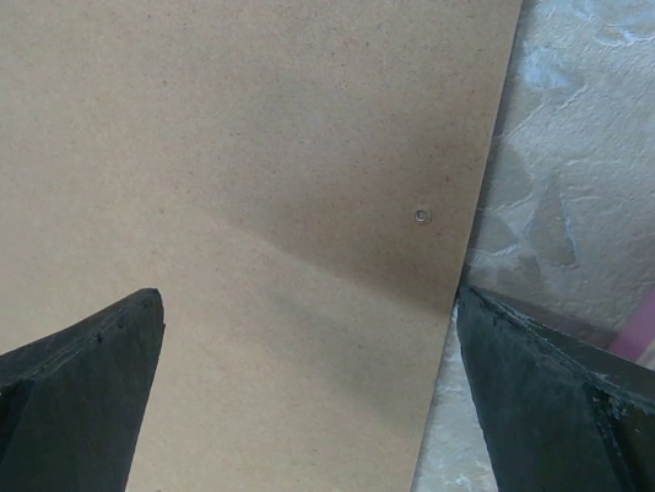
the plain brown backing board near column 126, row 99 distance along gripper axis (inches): 2.7
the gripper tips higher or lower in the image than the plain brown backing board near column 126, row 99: lower
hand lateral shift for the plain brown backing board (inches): 2.4 left
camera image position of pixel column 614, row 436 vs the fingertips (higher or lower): lower
